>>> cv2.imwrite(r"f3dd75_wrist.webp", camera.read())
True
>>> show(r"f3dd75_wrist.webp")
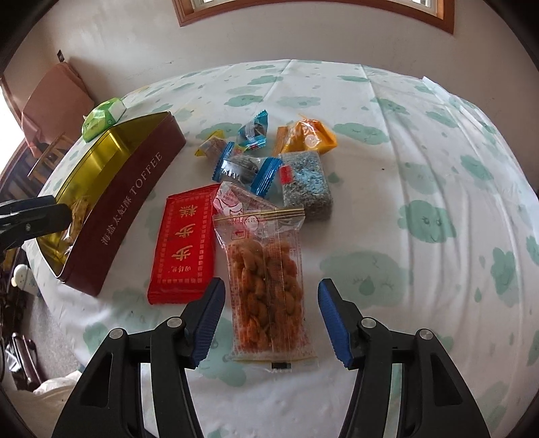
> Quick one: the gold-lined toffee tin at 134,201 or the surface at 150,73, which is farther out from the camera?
Of the surface at 150,73 and the gold-lined toffee tin at 134,201, the camera is farther from the surface at 150,73.
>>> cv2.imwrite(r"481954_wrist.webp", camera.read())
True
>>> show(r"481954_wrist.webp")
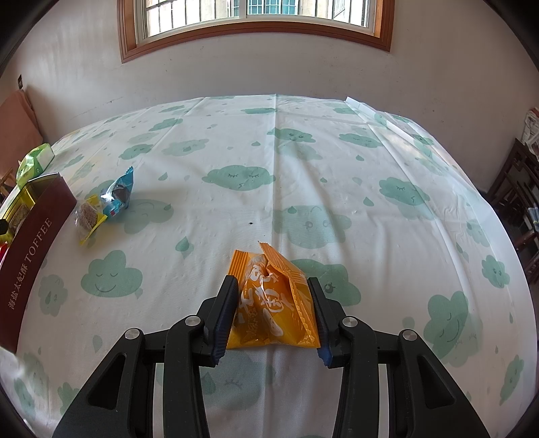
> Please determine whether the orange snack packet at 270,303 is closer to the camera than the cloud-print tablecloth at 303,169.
Yes
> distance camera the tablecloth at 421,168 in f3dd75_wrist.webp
From the look of it, the tablecloth at 421,168 in f3dd75_wrist.webp is 17.7 cm from the camera.
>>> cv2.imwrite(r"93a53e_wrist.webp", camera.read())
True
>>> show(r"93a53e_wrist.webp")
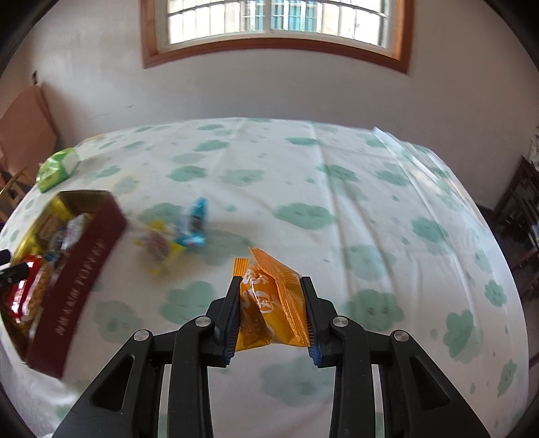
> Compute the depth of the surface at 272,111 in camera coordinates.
The z-distance from the camera to the surface at 272,111 is 101.6 cm.
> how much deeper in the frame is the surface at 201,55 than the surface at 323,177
Compared with the surface at 323,177, the surface at 201,55 is farther from the lens by 50.4 cm.
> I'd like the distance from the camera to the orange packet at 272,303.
Measured from the camera, the orange packet at 272,303 is 9.0 cm away.
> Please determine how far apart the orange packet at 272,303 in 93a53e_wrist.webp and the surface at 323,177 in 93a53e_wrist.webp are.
A string stretched from the orange packet at 272,303 in 93a53e_wrist.webp to the surface at 323,177 in 93a53e_wrist.webp would measure 24.7 cm.
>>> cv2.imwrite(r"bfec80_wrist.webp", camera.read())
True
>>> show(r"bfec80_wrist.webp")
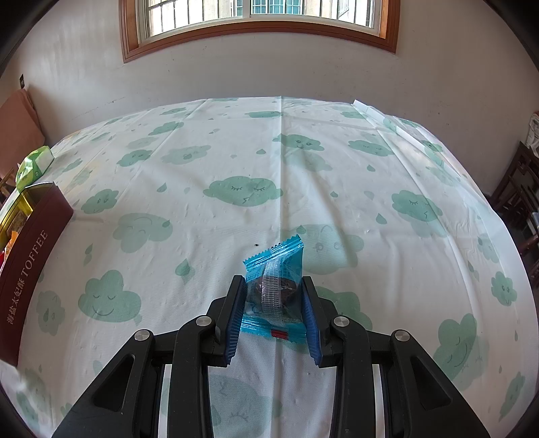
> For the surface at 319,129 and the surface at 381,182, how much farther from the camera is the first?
Along the optical axis, the surface at 319,129 lies beyond the surface at 381,182 by 8.4 cm.
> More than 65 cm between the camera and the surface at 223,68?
Yes
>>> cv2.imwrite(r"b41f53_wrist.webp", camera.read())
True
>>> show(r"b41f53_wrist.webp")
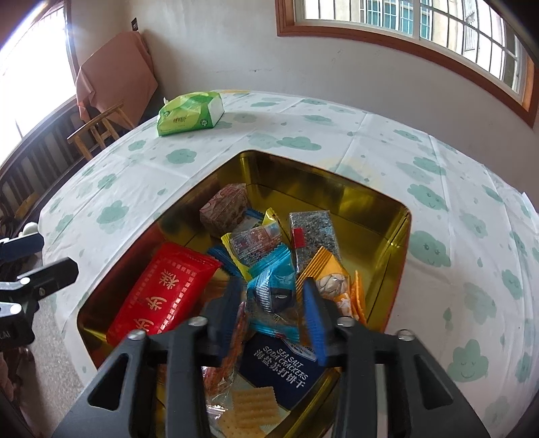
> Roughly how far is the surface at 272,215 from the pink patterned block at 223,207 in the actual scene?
A straight line from the surface at 272,215 to the pink patterned block at 223,207 would be 4.4 cm long.
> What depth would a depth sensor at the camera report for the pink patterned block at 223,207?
The distance from the camera to the pink patterned block at 223,207 is 17.8 cm.
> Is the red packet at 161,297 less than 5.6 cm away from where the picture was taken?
No
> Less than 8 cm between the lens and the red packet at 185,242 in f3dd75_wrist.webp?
No
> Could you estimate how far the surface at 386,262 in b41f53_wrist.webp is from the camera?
The depth of the surface at 386,262 in b41f53_wrist.webp is 16.6 cm.
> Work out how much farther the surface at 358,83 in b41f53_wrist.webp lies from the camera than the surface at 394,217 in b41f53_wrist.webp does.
The surface at 358,83 in b41f53_wrist.webp is farther from the camera than the surface at 394,217 in b41f53_wrist.webp by 66.4 cm.
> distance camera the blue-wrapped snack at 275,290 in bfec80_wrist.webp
From where the picture was taken, the blue-wrapped snack at 275,290 in bfec80_wrist.webp is about 10.0 cm away.
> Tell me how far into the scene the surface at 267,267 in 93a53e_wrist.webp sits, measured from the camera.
Relative to the camera, the surface at 267,267 in 93a53e_wrist.webp sits at a depth of 10.6 cm.
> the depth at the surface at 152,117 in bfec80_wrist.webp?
The depth of the surface at 152,117 in bfec80_wrist.webp is 36.8 cm.
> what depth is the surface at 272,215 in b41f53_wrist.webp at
The range from the camera to the surface at 272,215 in b41f53_wrist.webp is 16.7 cm.
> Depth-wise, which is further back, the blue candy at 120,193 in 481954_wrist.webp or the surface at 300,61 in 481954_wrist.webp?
Between the blue candy at 120,193 in 481954_wrist.webp and the surface at 300,61 in 481954_wrist.webp, the one lying at greater depth is the surface at 300,61 in 481954_wrist.webp.
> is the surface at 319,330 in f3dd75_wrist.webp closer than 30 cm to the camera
Yes
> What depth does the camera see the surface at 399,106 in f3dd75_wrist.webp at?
The camera sees the surface at 399,106 in f3dd75_wrist.webp at a depth of 24.5 cm.
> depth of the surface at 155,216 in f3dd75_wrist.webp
Looking through the camera, the surface at 155,216 in f3dd75_wrist.webp is about 19.1 cm away.
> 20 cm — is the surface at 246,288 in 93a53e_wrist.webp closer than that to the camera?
Yes
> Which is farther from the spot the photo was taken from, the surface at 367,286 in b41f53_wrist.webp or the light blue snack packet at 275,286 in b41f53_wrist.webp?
From the camera's viewpoint, the farther of the surface at 367,286 in b41f53_wrist.webp and the light blue snack packet at 275,286 in b41f53_wrist.webp is the surface at 367,286 in b41f53_wrist.webp.
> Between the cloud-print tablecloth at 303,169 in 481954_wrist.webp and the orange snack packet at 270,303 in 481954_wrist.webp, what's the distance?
In the real scene, the cloud-print tablecloth at 303,169 in 481954_wrist.webp and the orange snack packet at 270,303 in 481954_wrist.webp are separated by 16.2 cm, point to point.
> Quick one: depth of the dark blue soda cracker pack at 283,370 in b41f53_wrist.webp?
The dark blue soda cracker pack at 283,370 in b41f53_wrist.webp is at a depth of 10.8 cm.
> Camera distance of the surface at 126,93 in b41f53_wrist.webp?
The surface at 126,93 in b41f53_wrist.webp has a depth from the camera of 132.0 cm.
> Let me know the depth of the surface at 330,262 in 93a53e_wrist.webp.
The camera sees the surface at 330,262 in 93a53e_wrist.webp at a depth of 19.7 cm.
